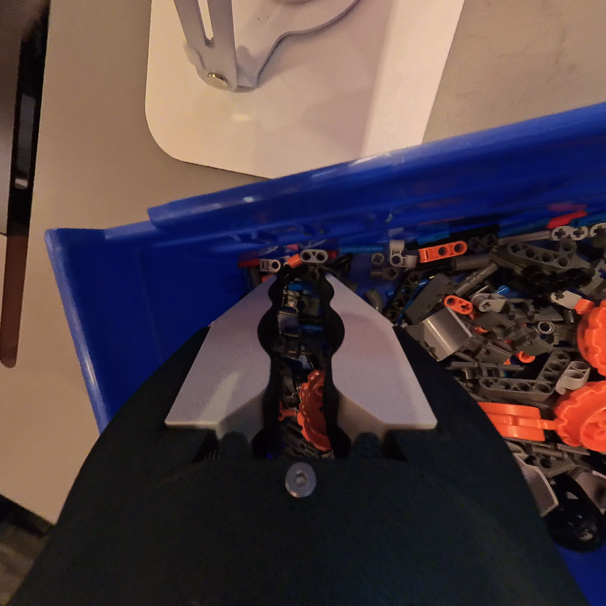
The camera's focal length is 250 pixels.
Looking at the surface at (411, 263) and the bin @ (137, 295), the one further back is the surface at (411, 263).
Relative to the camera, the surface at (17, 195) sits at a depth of 19 cm.
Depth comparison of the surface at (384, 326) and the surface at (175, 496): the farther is the surface at (384, 326).
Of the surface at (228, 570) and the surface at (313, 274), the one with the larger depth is the surface at (313, 274).
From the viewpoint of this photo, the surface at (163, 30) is 15 cm away.
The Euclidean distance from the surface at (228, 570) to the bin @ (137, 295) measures 9 cm.
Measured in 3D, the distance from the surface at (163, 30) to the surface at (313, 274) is 17 cm.
